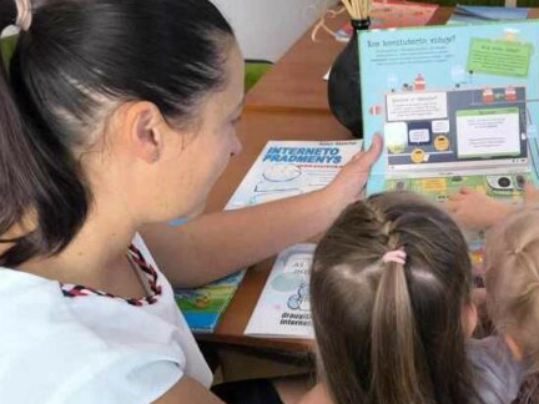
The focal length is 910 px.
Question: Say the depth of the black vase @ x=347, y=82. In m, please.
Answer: The black vase @ x=347, y=82 is at a depth of 1.529 metres.

